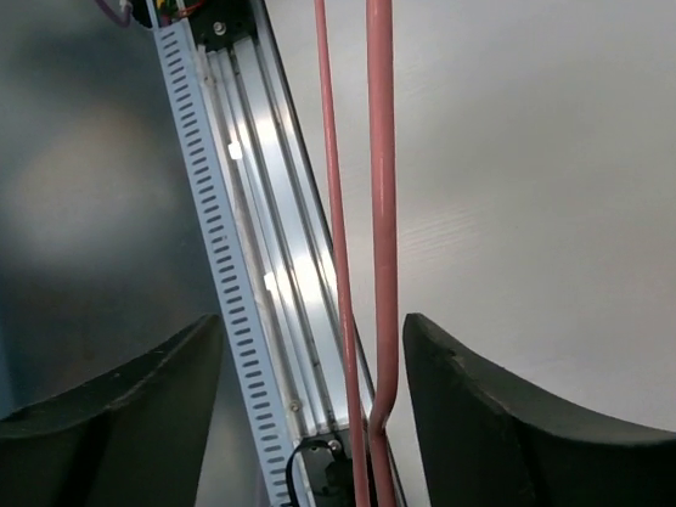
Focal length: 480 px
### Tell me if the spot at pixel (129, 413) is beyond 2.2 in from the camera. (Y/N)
Y

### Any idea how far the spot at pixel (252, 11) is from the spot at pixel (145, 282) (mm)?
approx. 312 mm

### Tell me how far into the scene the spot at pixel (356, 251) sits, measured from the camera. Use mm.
approx. 453 mm

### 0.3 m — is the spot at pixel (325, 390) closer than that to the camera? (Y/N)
N

